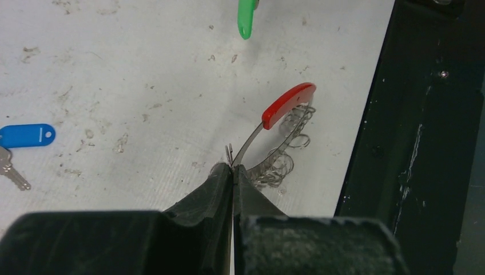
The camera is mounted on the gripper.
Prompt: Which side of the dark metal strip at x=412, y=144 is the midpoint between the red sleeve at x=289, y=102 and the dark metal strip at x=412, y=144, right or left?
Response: left

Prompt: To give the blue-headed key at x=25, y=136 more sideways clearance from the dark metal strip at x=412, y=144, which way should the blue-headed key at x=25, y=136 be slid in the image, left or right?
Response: left

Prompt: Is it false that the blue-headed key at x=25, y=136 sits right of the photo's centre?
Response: yes

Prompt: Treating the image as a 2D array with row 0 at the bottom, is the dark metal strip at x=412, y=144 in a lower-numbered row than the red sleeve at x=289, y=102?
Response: yes

